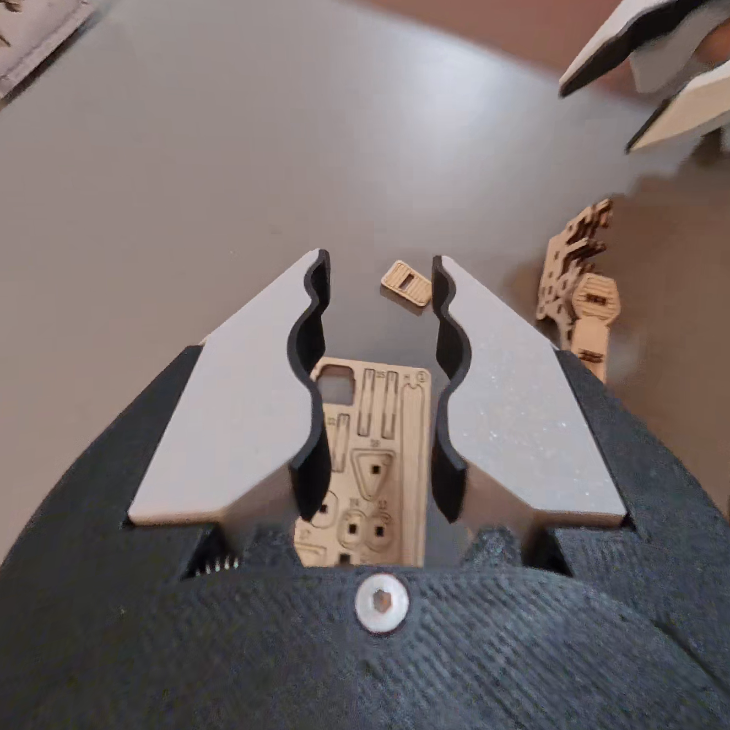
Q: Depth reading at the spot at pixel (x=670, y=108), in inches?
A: 5.5 inches from the camera.
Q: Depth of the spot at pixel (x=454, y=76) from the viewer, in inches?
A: It's about 9.3 inches away.
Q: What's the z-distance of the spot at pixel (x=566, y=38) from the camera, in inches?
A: About 9.7 inches from the camera.
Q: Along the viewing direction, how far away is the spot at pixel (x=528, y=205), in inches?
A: Roughly 8.5 inches from the viewpoint.
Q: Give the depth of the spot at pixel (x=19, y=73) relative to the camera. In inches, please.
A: Approximately 8.6 inches.
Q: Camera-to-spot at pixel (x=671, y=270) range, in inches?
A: Maybe 8.2 inches.
